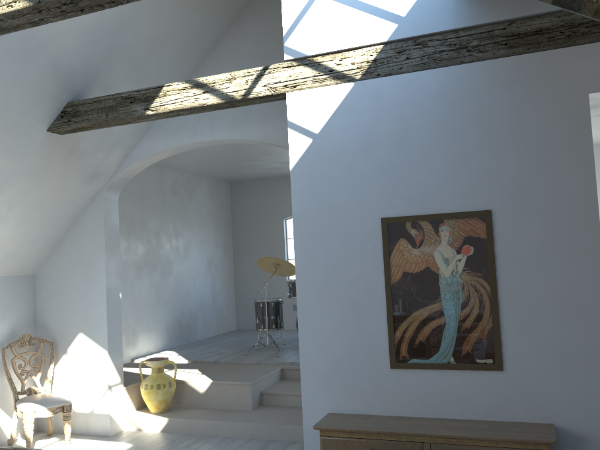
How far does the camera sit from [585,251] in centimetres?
369

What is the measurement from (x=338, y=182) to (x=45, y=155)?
2.97m

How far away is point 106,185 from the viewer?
654 cm

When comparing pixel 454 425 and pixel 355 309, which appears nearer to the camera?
pixel 454 425

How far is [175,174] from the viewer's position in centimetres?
988

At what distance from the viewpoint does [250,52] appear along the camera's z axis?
235 inches

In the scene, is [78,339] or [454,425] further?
[78,339]

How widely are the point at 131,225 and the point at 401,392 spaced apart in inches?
225

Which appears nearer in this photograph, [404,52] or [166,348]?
[404,52]

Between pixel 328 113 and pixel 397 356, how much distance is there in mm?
1802

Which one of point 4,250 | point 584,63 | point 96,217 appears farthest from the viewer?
point 96,217

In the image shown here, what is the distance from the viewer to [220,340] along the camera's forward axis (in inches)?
396

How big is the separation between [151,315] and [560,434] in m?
6.56

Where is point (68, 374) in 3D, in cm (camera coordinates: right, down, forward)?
(-263, 170, 662)

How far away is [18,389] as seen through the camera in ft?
21.4

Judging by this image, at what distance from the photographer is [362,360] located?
4.15 m

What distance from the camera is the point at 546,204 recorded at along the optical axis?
3.78m

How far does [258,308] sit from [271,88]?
502cm

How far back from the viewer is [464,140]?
13.0 feet

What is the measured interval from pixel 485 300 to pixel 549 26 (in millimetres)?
1833

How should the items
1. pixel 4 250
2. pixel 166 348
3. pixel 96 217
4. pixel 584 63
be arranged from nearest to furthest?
pixel 584 63, pixel 4 250, pixel 96 217, pixel 166 348

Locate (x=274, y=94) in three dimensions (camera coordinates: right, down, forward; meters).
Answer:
(-0.20, -1.01, 4.49)

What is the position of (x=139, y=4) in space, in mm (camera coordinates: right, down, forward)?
(-1365, -1880, 4951)
